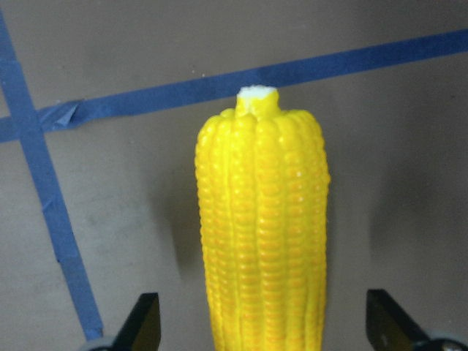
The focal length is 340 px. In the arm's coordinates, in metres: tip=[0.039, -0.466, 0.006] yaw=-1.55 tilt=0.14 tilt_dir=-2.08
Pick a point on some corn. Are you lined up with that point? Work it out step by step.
Corn: pixel (262, 168)
Spot straight below the gripper: (260, 298)
Gap right in the image ≈ -0.005 m
Gap up in the image ≈ 0.067 m
Image right, in the arm's axes = (cos(yaw), sin(yaw)) = (cos(-1.55), sin(-1.55)) = (0.021, -1.000)
Image up, in the arm's axes = (-sin(yaw), cos(yaw)) = (1.000, 0.021)
Move = gap right × image right + gap up × image up = -0.005 × (0.021, -1.000) + 0.067 × (1.000, 0.021) = (0.067, 0.006) m
New position = tip + move = (0.039, -0.466) + (0.067, 0.006) = (0.106, -0.460) m
Distance to move = √(0.067² + 0.006²) = 0.067 m
Lined up (within 0.02 m)? 0.067 ≥ 0.02, so no
